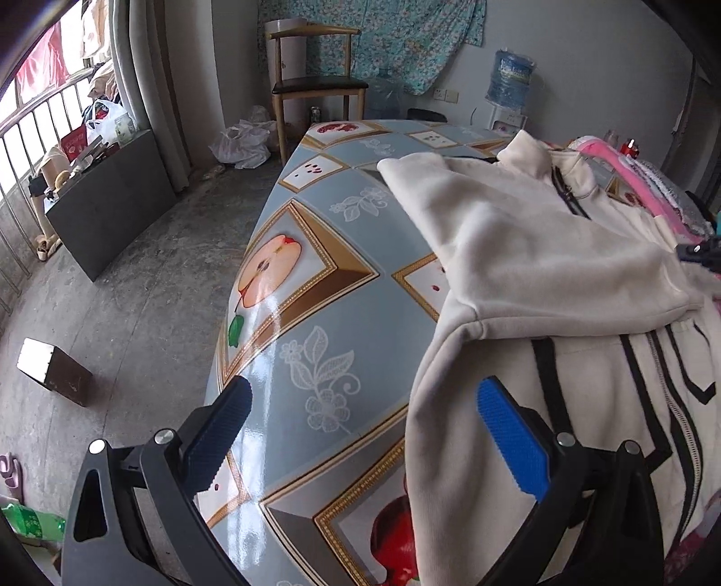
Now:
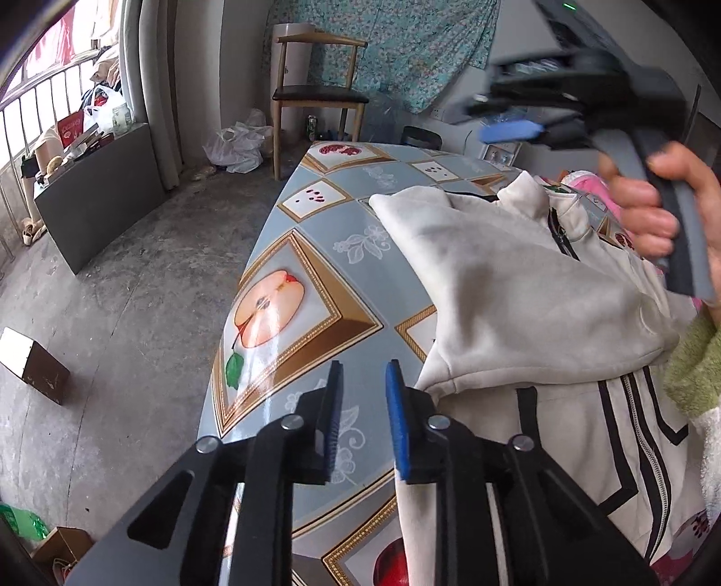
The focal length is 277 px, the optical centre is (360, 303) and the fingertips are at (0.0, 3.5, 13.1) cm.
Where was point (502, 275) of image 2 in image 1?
[510, 230]
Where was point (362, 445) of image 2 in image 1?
[357, 390]
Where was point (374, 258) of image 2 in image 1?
[371, 216]
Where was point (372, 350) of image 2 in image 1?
[368, 296]
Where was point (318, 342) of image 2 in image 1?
[314, 292]
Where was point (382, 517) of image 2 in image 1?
[380, 471]
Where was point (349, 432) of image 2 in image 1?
[343, 377]
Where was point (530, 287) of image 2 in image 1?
[540, 242]
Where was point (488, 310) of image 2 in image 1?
[501, 262]
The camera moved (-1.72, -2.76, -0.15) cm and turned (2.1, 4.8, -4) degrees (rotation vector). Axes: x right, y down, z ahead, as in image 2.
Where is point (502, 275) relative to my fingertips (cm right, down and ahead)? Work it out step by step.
Same point in image 1: (510, 230)
Lens distortion: too large to triangulate
Estimated depth ≈ 21.3 cm
Right of the camera ≈ 12.1 cm
Down from the camera ≈ -2.4 cm
Offset = (right, down, depth) - fingertips = (12.1, -2.4, 21.3) - (0.0, 3.5, 13.1) = (12.1, -5.9, 8.2) cm
Between the fingers? no
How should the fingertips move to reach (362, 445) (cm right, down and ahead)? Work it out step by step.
Same point in image 1: (357, 390)
Lens distortion: too large to triangulate
Estimated depth ≈ 13.6 cm
Right of the camera ≈ 0.1 cm
Down from the camera ≈ 7.7 cm
Offset = (right, down, depth) - fingertips = (0.1, 7.7, 13.6) - (0.0, 3.5, 13.1) = (0.1, 4.2, 0.5) cm
Between the fingers? no
